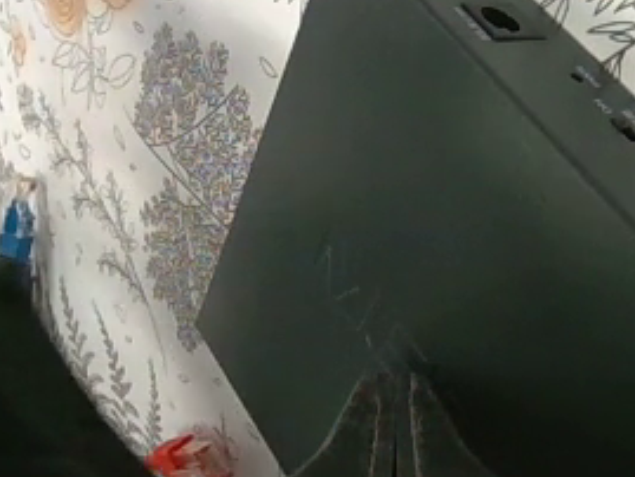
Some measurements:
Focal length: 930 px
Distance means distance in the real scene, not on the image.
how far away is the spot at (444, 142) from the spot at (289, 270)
approx. 0.050 m
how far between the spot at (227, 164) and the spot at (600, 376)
approx. 0.141 m
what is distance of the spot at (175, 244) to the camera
approx. 0.269 m
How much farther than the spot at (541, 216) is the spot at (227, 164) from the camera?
approx. 0.119 m
